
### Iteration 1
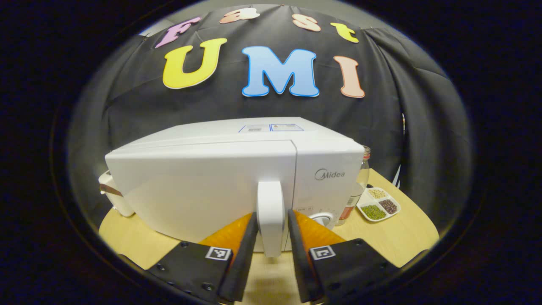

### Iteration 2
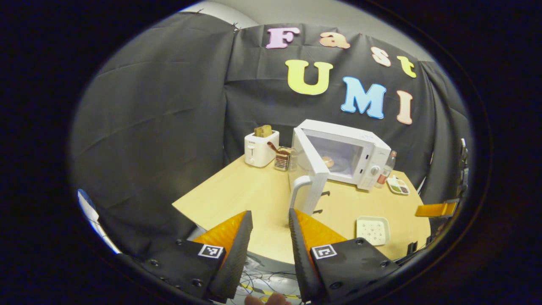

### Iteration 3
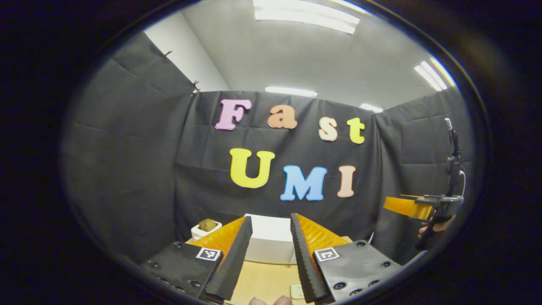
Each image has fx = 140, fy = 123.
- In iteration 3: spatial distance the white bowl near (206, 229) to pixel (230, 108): 115.4 centimeters
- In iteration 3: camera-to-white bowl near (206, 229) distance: 62.8 centimeters
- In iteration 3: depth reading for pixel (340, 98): 265.2 centimeters
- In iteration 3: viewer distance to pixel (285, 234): 57.9 centimeters
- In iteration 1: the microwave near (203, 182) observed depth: 11.7 centimeters
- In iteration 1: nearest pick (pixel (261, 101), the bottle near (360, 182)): the bottle near (360, 182)
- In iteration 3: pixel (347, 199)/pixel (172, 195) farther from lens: pixel (347, 199)
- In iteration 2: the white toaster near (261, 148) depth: 67.4 centimeters
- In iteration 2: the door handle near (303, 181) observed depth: 27.9 centimeters
